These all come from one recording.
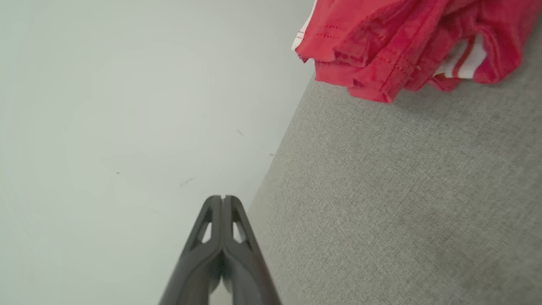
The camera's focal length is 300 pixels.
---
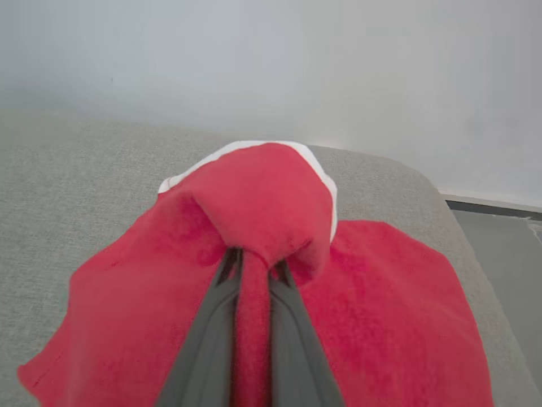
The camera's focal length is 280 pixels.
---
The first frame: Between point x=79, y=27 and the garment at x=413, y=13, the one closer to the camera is the garment at x=413, y=13.
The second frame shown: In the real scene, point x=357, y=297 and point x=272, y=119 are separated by 0.442 m, point to point.
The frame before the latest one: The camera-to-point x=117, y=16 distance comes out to 0.339 m.
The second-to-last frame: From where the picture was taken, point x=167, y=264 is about 0.413 m away.
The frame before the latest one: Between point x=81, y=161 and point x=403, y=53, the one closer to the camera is point x=403, y=53.
